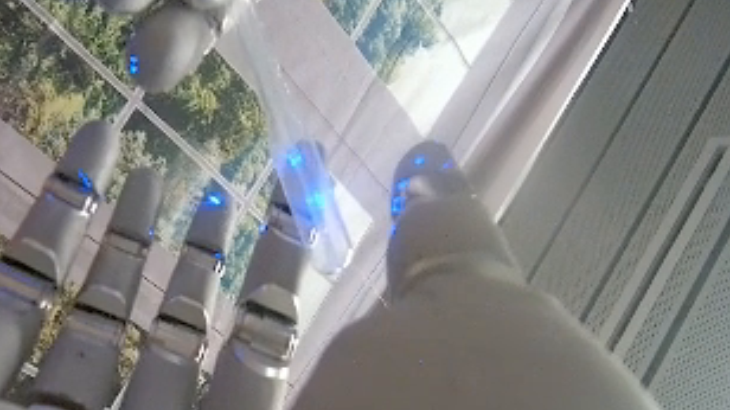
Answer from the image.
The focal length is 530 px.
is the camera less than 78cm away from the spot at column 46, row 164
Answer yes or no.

Yes

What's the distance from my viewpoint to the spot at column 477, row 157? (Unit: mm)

Maybe 993mm.

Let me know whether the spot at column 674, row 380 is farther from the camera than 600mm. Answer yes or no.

Yes

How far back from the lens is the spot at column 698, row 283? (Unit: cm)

Close to 147.8cm.

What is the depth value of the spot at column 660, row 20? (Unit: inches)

Roughly 84.1in.

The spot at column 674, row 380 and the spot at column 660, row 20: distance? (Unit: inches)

It's about 47.8in.

